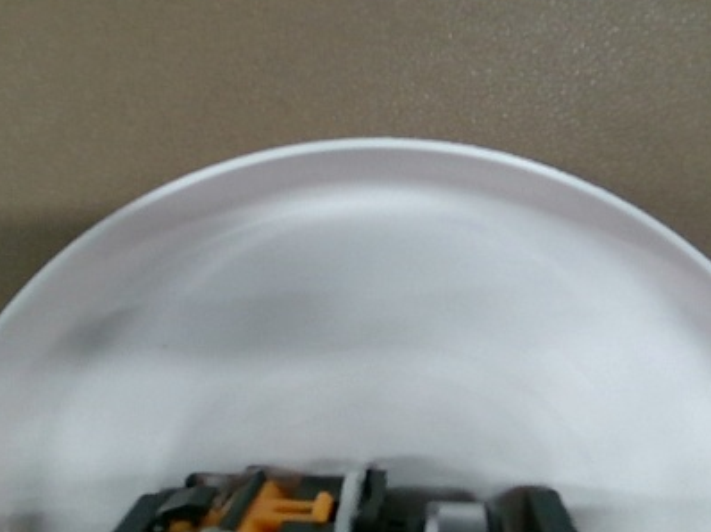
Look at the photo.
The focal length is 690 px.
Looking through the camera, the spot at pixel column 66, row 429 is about 0.147 m away.
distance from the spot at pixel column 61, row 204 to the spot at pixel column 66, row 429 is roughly 0.047 m
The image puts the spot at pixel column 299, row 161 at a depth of 0.127 m.
